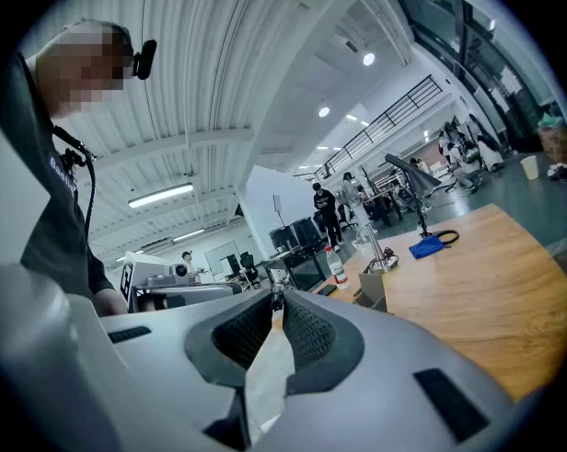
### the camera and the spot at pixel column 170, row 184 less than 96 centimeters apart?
nope

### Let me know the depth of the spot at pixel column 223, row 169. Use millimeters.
2569 millimeters

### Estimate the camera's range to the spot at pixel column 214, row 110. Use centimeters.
133.5 centimeters

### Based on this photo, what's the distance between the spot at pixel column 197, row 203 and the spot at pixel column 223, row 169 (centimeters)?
106.1 centimeters

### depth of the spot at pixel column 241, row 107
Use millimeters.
1491 millimeters

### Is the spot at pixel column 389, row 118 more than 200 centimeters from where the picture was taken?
yep

